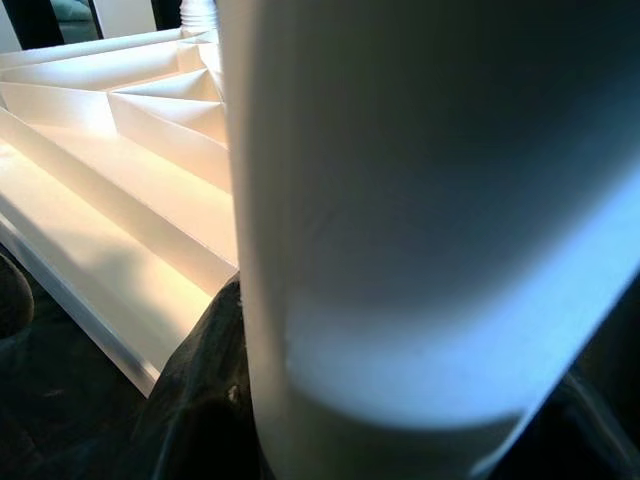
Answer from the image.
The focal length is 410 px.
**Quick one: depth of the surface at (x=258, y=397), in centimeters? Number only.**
6.0

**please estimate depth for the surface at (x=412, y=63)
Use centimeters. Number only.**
4.2

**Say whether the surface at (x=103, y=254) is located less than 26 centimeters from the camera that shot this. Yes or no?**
yes

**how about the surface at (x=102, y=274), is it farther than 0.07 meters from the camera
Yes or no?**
yes

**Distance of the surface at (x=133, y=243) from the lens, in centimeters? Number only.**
17.8

